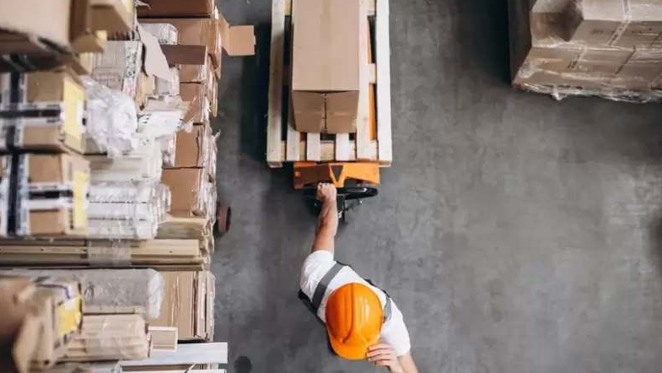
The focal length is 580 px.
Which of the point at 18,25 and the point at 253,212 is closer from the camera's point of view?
the point at 18,25

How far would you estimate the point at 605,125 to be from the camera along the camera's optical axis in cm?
396

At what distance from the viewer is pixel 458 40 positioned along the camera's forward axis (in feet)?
13.5

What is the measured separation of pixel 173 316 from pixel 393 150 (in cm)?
179

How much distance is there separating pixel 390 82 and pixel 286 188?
1046 mm

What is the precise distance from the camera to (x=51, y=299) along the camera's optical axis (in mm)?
1608

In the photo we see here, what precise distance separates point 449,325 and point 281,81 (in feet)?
6.34

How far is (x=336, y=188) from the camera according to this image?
3568 millimetres

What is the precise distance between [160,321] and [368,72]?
2.02 meters

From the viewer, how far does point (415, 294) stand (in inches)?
146

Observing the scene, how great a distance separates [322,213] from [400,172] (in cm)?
71

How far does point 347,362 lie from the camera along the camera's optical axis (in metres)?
3.61

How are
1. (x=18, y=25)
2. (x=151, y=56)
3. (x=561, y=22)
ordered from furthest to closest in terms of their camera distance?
(x=561, y=22) > (x=151, y=56) > (x=18, y=25)

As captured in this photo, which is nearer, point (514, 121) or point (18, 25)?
point (18, 25)

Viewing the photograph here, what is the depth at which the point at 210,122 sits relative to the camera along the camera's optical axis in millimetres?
3933

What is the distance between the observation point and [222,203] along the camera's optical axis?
3.82 meters

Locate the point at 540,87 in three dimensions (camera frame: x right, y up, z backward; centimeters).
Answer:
(144, 68, -395)

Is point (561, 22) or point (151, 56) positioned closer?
point (151, 56)

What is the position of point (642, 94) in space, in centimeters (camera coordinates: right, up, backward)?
(211, 62, -391)

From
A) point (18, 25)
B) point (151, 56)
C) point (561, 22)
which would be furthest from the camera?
point (561, 22)

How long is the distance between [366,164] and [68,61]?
214 centimetres

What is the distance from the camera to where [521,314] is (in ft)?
12.1

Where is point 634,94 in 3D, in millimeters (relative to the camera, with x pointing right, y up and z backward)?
(2059, 626, -3913)
